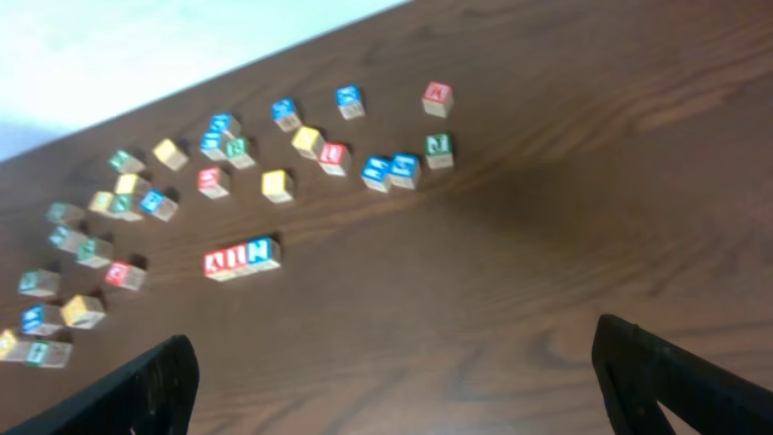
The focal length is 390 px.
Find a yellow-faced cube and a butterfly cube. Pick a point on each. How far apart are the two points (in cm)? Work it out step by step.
Yellow-faced cube: pixel (278, 181), depth ~ 51.1 cm
Butterfly cube: pixel (283, 108), depth ~ 55.8 cm
Difference across the image ~ 10.9 cm
Depth difference = 55.8 - 51.1 = 4.7 cm
Distance = sqrt(difference across the image**2 + depth difference**2) = sqrt(10.9**2 + 4.7**2) = 11.9 cm
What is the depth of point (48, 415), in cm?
6.1
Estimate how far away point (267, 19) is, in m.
0.60
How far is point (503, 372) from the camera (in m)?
0.39
